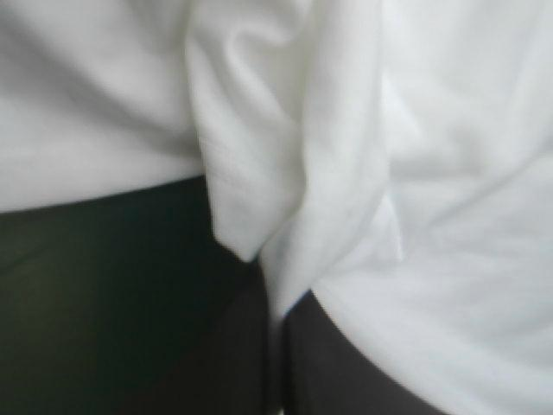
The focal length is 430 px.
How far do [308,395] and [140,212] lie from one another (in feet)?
0.38

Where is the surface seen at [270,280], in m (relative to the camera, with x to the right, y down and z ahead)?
(-0.001, 0.023, 0.106)

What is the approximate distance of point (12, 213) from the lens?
0.506ft

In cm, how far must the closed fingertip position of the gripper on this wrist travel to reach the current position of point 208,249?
5.4

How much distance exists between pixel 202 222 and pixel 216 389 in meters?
0.10

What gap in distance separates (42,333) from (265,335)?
11.7 centimetres

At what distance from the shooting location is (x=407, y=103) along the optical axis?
167 mm

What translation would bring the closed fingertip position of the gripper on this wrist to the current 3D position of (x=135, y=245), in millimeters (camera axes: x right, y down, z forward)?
(-54, -9, 43)

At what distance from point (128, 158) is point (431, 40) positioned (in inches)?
4.78

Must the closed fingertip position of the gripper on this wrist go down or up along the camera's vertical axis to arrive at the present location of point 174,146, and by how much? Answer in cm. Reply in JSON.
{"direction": "up", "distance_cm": 4.6}

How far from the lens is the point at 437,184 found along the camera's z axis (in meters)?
0.17

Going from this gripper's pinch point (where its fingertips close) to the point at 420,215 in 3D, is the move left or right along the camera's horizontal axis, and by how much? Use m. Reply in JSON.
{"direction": "right", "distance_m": 0.058}

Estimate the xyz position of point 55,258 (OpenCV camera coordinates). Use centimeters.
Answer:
(-8.1, 2.7, 16.0)

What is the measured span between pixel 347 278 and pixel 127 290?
0.279 feet

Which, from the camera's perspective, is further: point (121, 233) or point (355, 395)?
point (121, 233)

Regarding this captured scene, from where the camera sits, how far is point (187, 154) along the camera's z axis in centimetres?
15.5

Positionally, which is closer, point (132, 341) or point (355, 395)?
point (355, 395)

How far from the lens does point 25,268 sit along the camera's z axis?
0.524 feet

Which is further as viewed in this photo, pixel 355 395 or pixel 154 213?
pixel 154 213

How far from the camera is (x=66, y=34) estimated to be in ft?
0.45

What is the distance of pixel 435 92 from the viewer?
0.17 m

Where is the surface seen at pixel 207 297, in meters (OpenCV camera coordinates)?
(-0.026, 0.044, 0.169)

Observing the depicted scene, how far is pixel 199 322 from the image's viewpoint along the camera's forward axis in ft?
0.56

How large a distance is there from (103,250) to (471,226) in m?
0.15

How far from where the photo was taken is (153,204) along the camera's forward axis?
6.34 inches
